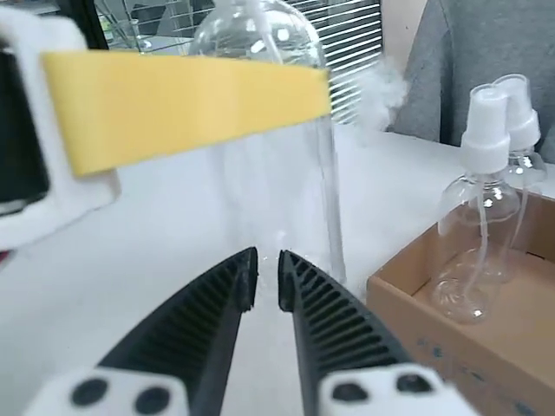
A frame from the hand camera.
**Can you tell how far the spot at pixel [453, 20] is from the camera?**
The depth is 44.6 cm.

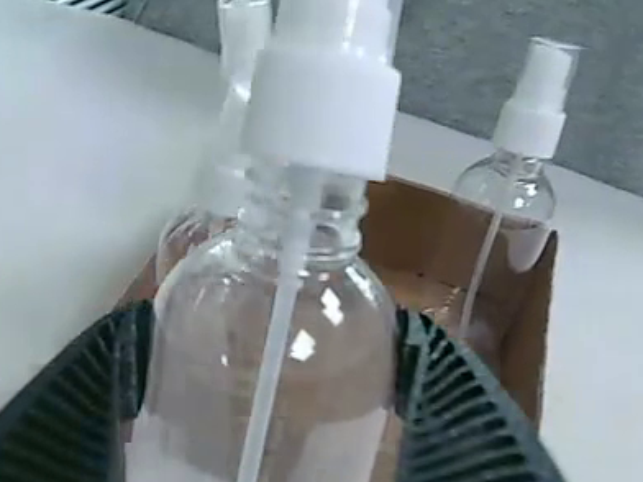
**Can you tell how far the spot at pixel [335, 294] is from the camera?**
The depth is 11.9 cm.

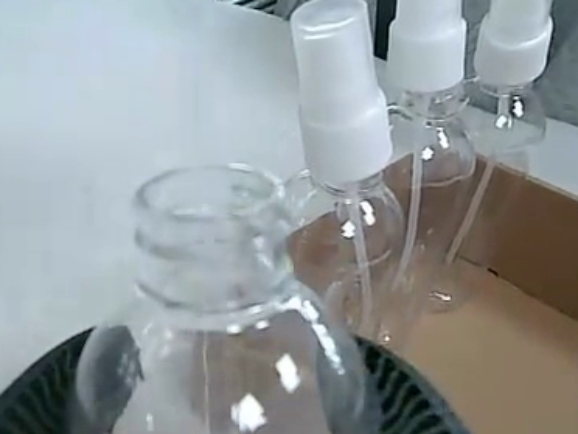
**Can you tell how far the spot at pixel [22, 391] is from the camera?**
The depth is 10.1 cm.

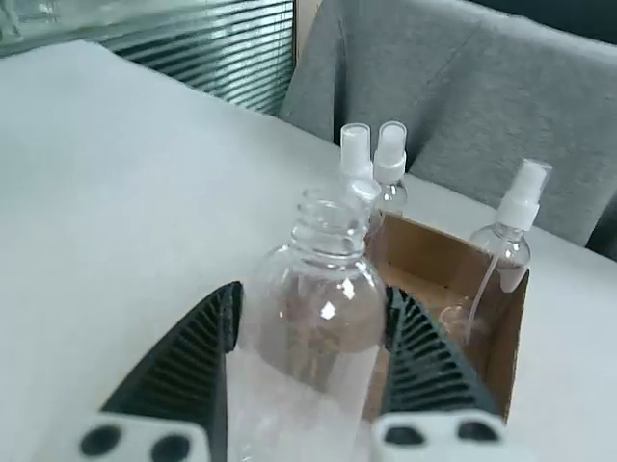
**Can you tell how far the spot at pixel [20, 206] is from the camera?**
The depth is 38.9 cm.

